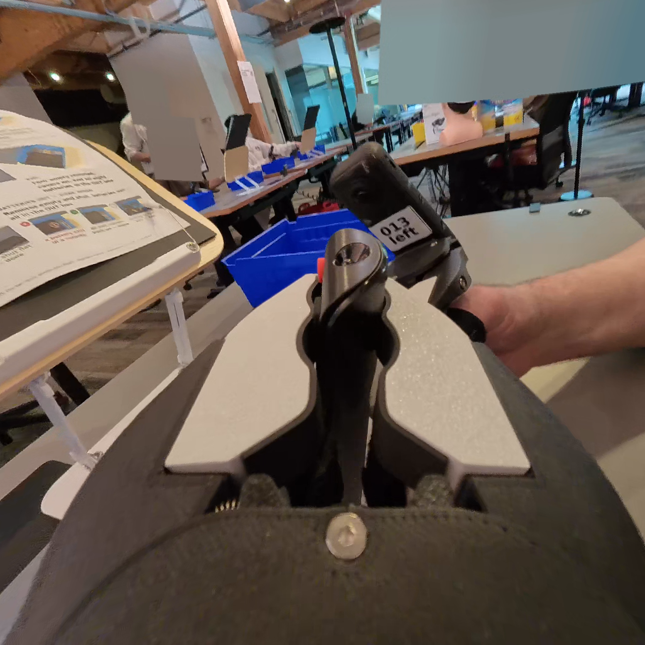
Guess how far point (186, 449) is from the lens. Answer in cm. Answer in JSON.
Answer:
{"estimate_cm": 6.8}
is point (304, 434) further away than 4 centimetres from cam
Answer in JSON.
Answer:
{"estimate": true}
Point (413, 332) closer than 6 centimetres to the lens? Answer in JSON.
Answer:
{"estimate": false}
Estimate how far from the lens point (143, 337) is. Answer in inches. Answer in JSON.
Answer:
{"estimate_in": 103.8}
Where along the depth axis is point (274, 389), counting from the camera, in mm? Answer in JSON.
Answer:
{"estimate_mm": 80}
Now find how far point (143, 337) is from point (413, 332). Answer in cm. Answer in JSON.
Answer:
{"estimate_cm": 288.1}
